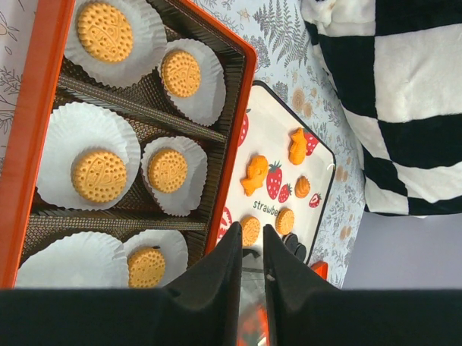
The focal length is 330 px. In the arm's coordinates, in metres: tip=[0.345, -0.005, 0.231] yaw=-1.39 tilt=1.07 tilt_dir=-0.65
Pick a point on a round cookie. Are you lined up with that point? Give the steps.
Round cookie: at (99, 174)
Where the gripper would land if lowered straight down: (58, 173)
Offset right in the image ≈ 0.031 m
Offset up in the image ≈ -0.006 m
Image right, in the arm's axes = (cos(yaw), sin(yaw)) = (cos(-1.39), sin(-1.39)) = (0.180, -0.984)
Image up, in the arm's axes = (-sin(yaw), cos(yaw)) = (0.984, 0.180)
Move = offset right × image right + offset up × image up = 0.031 × (0.180, -0.984) + (-0.006) × (0.984, 0.180) = (0.000, -0.032) m
Target = tip + move = (0.345, -0.005) + (0.000, -0.032) = (0.345, -0.037) m
Distance to move = √(0.000² + (-0.032)²) = 0.032 m
Lined up (within 0.02 m)? 0.032 ≥ 0.02, so no
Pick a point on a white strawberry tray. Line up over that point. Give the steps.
White strawberry tray: at (271, 121)
Where the gripper would land if lowered straight down: (58, 173)
Offset right in the image ≈ 0.321 m
Offset up in the image ≈ 0.031 m
Image right, in the arm's axes = (cos(yaw), sin(yaw)) = (cos(-1.39), sin(-1.39)) = (0.180, -0.984)
Image up, in the arm's axes = (-sin(yaw), cos(yaw)) = (0.984, 0.180)
Move = offset right × image right + offset up × image up = 0.321 × (0.180, -0.984) + 0.031 × (0.984, 0.180) = (0.088, -0.310) m
Target = tip + move = (0.345, -0.005) + (0.088, -0.310) = (0.433, -0.315) m
Distance to move = √(0.088² + (-0.310)²) = 0.322 m
Lined up before the move (within 0.02 m)? 0.322 ≥ 0.02, so no
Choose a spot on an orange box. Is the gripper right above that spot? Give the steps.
Orange box: at (188, 20)
Where the gripper would land if lowered straight down: (58, 173)
Offset right in the image ≈ 0.129 m
Offset up in the image ≈ 0.137 m
Image right, in the arm's axes = (cos(yaw), sin(yaw)) = (cos(-1.39), sin(-1.39)) = (0.180, -0.984)
Image up, in the arm's axes = (-sin(yaw), cos(yaw)) = (0.984, 0.180)
Move = offset right × image right + offset up × image up = 0.129 × (0.180, -0.984) + 0.137 × (0.984, 0.180) = (0.158, -0.102) m
Target = tip + move = (0.345, -0.005) + (0.158, -0.102) = (0.503, -0.107) m
Distance to move = √(0.158² + (-0.102)²) = 0.188 m
Lined up (within 0.02 m)? 0.188 ≥ 0.02, so no
